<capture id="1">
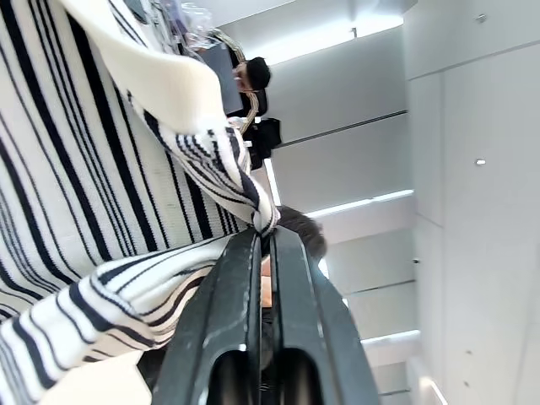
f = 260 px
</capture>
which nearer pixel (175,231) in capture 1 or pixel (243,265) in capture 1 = pixel (243,265) in capture 1
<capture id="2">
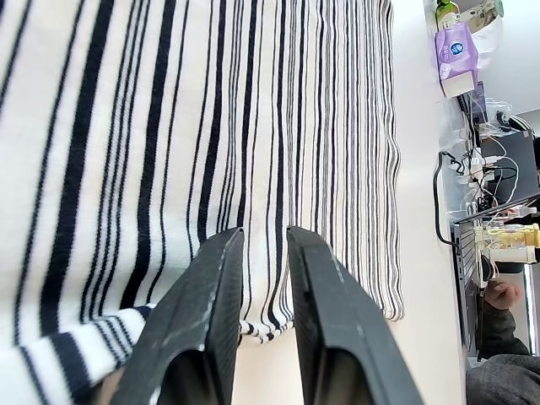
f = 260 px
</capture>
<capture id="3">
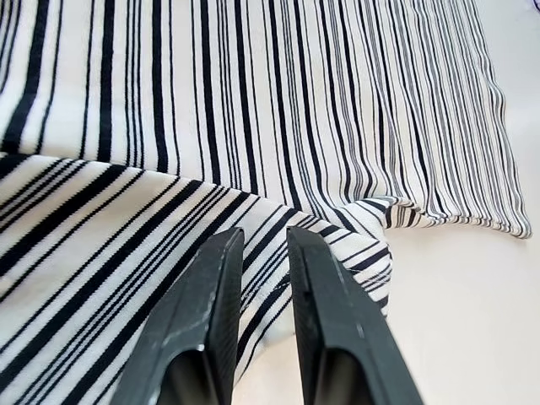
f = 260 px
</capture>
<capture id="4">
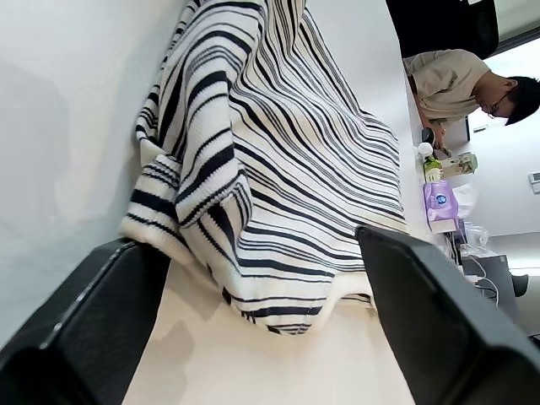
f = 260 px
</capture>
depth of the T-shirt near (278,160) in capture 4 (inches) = 6
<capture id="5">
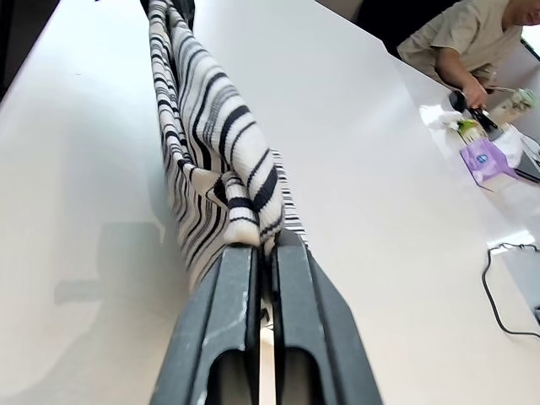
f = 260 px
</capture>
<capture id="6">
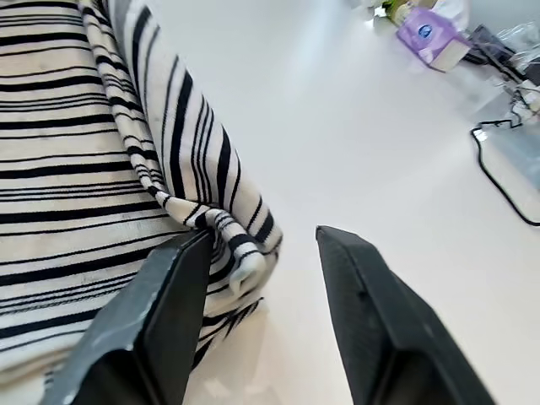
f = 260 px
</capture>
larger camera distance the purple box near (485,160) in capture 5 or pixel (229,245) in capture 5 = purple box near (485,160) in capture 5
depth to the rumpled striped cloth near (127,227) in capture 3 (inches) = 4
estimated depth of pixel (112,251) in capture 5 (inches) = 9
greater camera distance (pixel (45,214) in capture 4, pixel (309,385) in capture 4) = pixel (309,385) in capture 4
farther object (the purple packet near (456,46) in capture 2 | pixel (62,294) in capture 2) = purple packet near (456,46) in capture 2
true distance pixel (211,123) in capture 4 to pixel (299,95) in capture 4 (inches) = 5
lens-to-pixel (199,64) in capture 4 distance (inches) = 3
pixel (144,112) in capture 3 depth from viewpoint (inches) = 4
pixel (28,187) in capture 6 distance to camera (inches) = 4
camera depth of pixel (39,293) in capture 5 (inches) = 7
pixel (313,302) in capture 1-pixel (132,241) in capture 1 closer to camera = pixel (313,302) in capture 1
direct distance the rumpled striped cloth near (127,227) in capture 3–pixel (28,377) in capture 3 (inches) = 2
